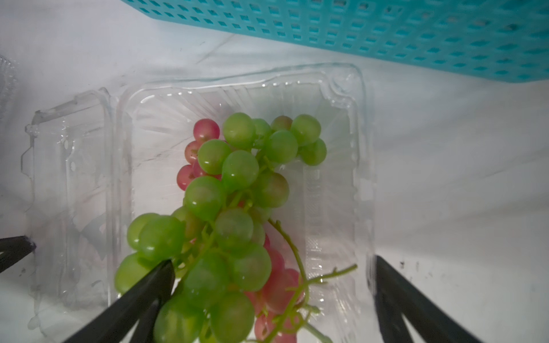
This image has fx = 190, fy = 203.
The straight-line distance between the gripper tips and the container located at (103,160) is 171 millimetres.
The straight-line distance between the gripper tips and the teal basket located at (485,38) is 141 millimetres.
